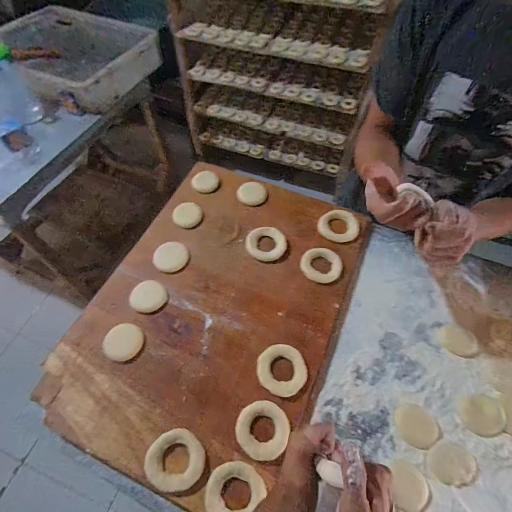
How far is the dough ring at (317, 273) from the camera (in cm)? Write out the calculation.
Endpoints: (299, 265), (343, 265)
Physical span: about 8.4 cm
Span in pixels = 343 - 299 = 44 px
Focal length: about 320 px
Depth = focal length * physical span / span in pixels = 320 * 8.4 / 44 = 61.1 cm
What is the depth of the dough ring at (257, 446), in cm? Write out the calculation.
Endpoints: (262, 400), (262, 461)
Physical span: about 9.0 cm
Span in pixels = 461 - 400 = 61 px
Depth = focal length * physical span / span in pixels = 320 * 9.0 / 61 = 47.2 cm
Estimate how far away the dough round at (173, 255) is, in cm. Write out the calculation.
Endpoints: (152, 257), (189, 257)
Physical span: about 7.4 cm
Span in pixels = 189 - 152 = 37 px
Depth = focal length * physical span / span in pixels = 320 * 7.4 / 37 = 64.0 cm
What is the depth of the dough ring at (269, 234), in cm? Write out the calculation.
Endpoints: (245, 244), (287, 244)
Physical span: about 8.5 cm
Span in pixels = 287 - 245 = 42 px
Depth = focal length * physical span / span in pixels = 320 * 8.5 / 42 = 64.8 cm
